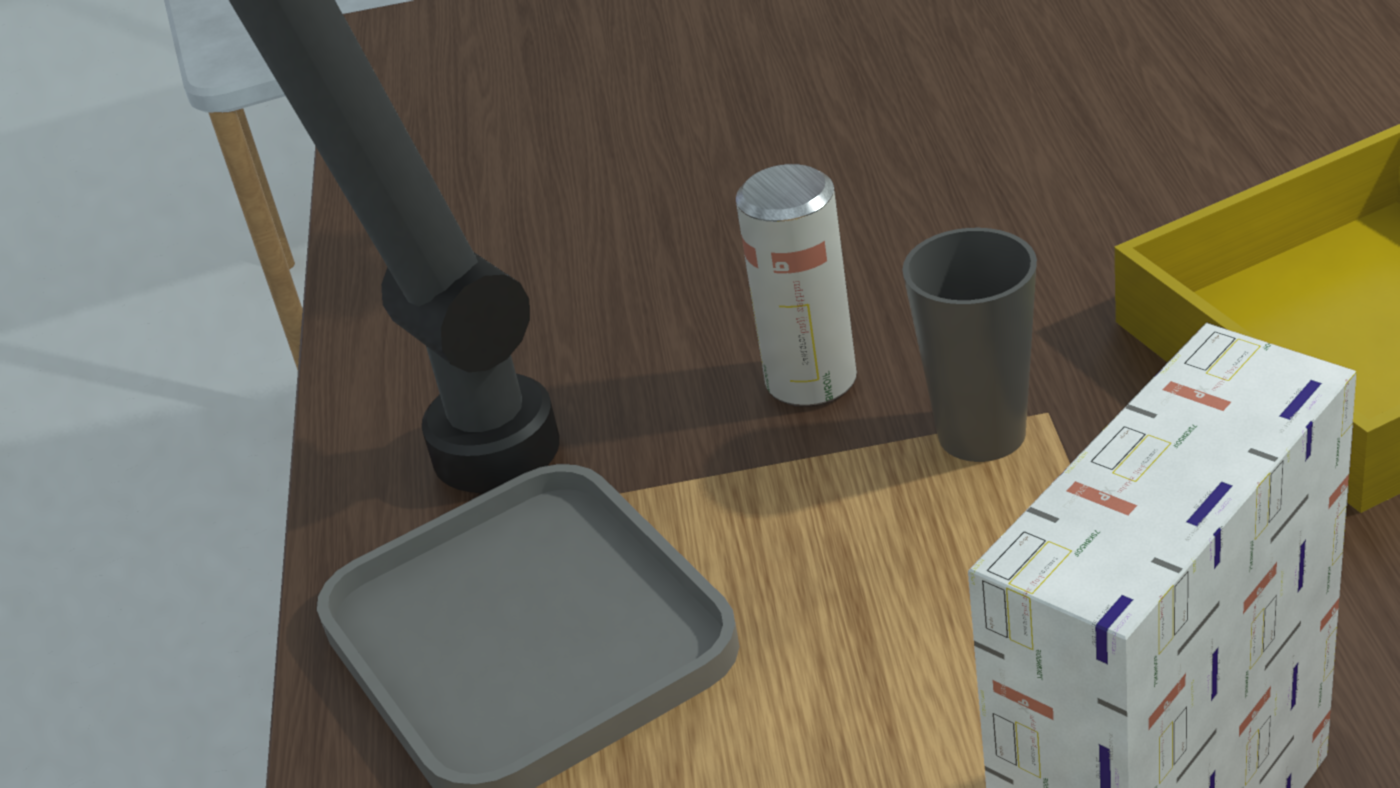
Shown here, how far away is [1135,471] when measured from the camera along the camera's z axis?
0.692 metres

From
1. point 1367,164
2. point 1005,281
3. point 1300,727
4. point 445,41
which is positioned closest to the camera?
point 1300,727

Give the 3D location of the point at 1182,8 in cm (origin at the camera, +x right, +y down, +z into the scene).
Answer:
(35.1, -28.0, 139.9)

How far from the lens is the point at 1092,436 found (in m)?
1.042

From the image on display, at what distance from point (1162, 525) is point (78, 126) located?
262.0 centimetres

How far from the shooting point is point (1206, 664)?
69.5 cm

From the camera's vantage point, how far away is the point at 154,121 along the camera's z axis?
9.724ft

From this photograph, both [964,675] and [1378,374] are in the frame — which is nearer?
[964,675]

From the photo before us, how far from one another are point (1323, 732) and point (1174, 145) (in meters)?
0.526

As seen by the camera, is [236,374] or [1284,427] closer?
[1284,427]

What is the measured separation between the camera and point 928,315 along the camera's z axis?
0.980 m

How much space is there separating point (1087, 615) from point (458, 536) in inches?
19.09

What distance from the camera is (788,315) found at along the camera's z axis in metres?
1.055

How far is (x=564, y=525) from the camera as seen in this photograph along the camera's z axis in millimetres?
1043

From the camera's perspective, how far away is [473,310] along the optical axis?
3.314ft

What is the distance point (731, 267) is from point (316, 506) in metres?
0.306

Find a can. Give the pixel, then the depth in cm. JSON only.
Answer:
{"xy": [797, 284], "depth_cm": 104.1}

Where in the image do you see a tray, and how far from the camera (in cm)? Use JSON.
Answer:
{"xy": [526, 630], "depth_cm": 98.3}

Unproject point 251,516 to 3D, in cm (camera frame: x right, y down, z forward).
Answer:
(-50.4, 13.8, 216.5)
